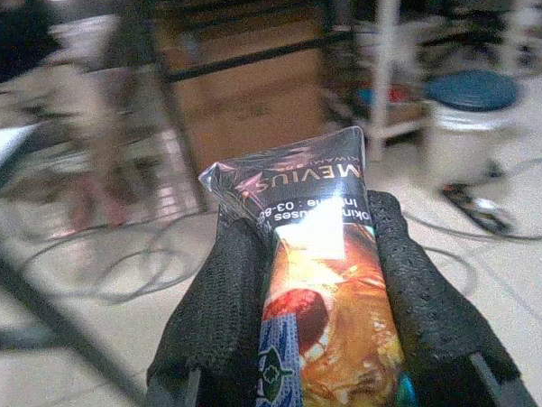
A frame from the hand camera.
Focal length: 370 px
Note to self: check how much farther the surface at (x=504, y=236) is from the camera than the surface at (x=236, y=240). (Unit: centimetres) Use a full sentence. -> Along the optical axis, the surface at (x=504, y=236) lies beyond the surface at (x=236, y=240) by 93.8 centimeters.
Note to self: check how much farther the surface at (x=188, y=162) is from the camera than the surface at (x=304, y=313). (Unit: centimetres) Use a full sentence. -> Along the optical axis, the surface at (x=188, y=162) lies beyond the surface at (x=304, y=313) by 103.7 centimeters.
Note to self: check how much farther the surface at (x=23, y=95) is from the camera than the surface at (x=420, y=291). (Unit: centimetres) Use a full sentence. -> Along the optical axis, the surface at (x=23, y=95) lies beyond the surface at (x=420, y=291) by 92.2 centimeters.
Taking 60 centimeters as the threshold, is the surface at (x=27, y=108) beyond it from the camera? Reply YES or NO. -> YES
What distance is there between the surface at (x=304, y=313) and the surface at (x=504, y=236), in centimetres? Use a full sentence. -> Measured point to point, the surface at (x=304, y=313) and the surface at (x=504, y=236) are 115.4 centimeters apart.
How far does the surface at (x=23, y=95) sit from the surface at (x=236, y=240), in centimetres? Use a full sentence. -> Going straight from the surface at (x=236, y=240) to the surface at (x=23, y=95) covers 116.4 centimeters.
